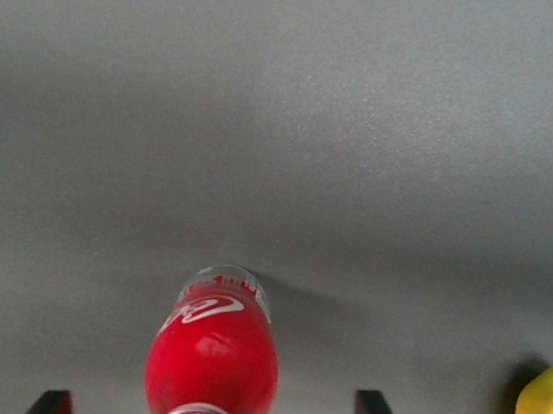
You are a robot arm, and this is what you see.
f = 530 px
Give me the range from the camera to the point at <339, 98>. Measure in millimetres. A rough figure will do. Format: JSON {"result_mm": 311}
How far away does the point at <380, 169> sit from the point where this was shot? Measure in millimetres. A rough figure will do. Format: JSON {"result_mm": 315}
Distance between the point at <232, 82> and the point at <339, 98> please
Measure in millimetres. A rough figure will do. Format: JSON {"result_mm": 62}
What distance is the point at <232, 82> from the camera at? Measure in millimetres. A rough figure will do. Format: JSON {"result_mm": 306}
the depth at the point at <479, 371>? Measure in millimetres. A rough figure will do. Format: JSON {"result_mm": 327}
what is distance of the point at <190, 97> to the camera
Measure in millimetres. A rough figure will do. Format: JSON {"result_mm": 304}
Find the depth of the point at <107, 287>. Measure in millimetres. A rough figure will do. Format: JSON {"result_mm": 306}
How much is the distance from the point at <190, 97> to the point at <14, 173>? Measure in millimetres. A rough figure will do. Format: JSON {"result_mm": 111}
